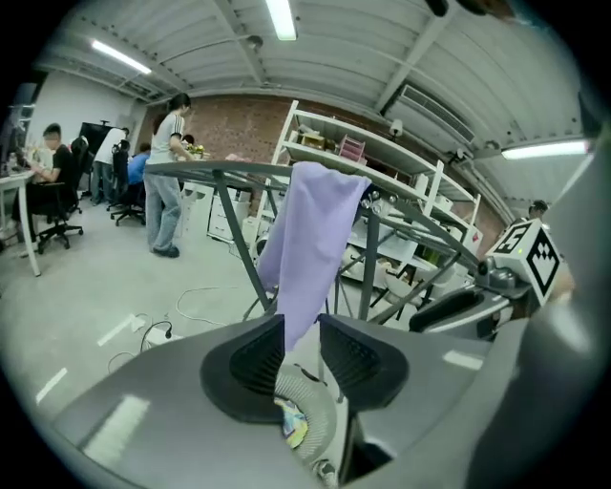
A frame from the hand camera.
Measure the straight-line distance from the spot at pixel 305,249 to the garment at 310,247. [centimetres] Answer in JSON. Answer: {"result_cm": 0.9}
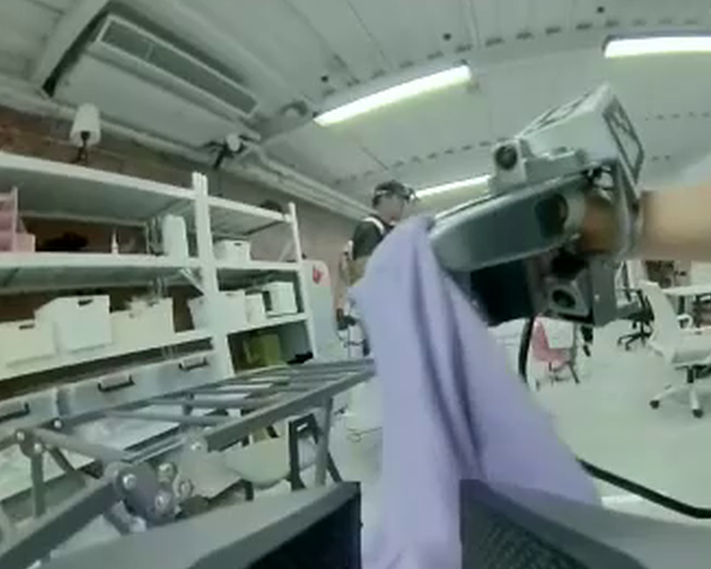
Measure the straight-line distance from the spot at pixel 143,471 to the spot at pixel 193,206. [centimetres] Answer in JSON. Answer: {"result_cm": 221.6}
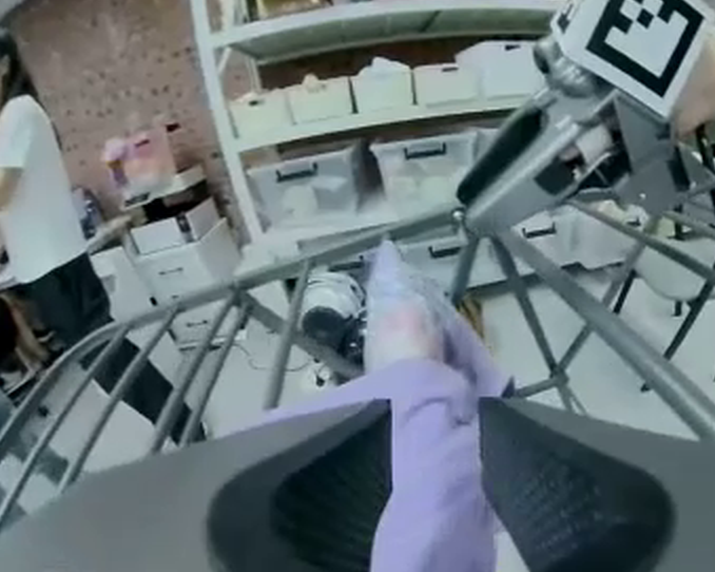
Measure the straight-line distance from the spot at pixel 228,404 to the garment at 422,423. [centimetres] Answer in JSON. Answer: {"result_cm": 150.9}
